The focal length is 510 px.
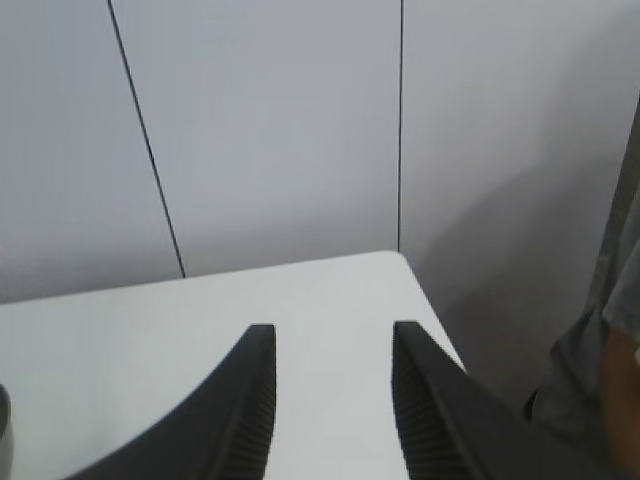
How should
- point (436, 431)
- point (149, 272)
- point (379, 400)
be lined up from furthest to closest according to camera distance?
point (149, 272)
point (379, 400)
point (436, 431)

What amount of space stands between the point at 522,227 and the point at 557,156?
12.6 cm

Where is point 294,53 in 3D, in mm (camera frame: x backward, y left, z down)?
(-641, 36, -219)

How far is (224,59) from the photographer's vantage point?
24.74 inches

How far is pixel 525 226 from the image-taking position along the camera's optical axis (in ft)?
2.782

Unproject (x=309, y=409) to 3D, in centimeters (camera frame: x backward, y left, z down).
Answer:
(-53.1, 1.4, 18.6)

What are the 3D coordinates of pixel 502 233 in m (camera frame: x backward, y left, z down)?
(-0.848, -0.295, 0.008)

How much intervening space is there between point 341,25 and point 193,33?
0.179 metres

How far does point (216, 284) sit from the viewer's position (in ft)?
2.437

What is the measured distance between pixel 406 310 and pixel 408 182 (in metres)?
0.199

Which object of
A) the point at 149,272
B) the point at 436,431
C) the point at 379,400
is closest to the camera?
the point at 436,431

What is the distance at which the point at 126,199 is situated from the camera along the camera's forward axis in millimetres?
689

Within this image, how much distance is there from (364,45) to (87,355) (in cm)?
50.6

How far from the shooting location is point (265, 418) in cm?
10.4

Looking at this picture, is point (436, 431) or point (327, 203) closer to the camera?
point (436, 431)

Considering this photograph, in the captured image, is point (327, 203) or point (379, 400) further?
point (327, 203)

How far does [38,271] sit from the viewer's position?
28.09 inches

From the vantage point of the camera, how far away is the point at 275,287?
2.386ft

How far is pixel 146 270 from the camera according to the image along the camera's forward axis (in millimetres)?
743

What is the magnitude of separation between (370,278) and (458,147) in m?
0.231

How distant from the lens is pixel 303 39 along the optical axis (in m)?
0.635

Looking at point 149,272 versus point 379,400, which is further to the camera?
point 149,272

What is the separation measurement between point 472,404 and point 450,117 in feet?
2.251
